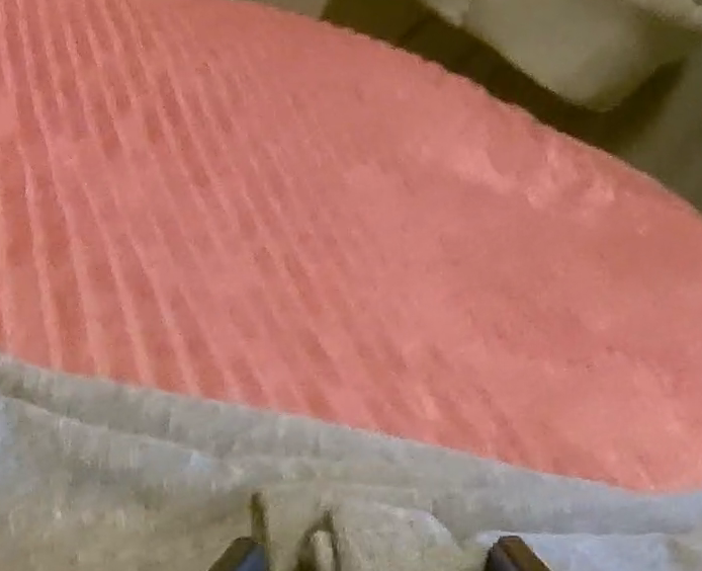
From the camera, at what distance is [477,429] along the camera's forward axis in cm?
27.9

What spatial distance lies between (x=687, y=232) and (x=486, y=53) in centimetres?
109.8

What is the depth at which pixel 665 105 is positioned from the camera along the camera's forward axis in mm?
1719

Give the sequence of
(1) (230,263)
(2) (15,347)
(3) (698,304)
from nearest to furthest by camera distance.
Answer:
(2) (15,347), (1) (230,263), (3) (698,304)

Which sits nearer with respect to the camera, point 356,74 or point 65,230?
point 65,230

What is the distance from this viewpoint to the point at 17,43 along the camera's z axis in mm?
329

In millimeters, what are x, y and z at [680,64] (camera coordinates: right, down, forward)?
(802, -565, 1699)

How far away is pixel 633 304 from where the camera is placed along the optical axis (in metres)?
0.43

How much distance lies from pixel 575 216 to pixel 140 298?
0.34 m

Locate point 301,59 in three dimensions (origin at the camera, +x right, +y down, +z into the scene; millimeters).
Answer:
(-31, -144, 468)

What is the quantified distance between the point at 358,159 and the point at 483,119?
0.567 ft

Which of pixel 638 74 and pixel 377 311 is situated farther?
pixel 638 74

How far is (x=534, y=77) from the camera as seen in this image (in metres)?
1.54

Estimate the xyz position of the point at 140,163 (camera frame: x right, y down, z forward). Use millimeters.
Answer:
(-87, -52, 305)

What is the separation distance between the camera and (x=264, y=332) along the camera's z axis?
0.27 meters

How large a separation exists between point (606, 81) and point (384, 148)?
1277 millimetres

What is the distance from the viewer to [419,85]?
0.53m

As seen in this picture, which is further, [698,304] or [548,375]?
[698,304]

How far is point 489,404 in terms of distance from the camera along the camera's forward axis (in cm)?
29.5

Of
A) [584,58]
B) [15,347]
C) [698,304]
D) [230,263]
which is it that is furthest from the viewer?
[584,58]

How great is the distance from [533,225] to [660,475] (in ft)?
0.61

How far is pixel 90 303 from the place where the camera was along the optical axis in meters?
0.23

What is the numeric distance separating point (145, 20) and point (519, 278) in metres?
0.26
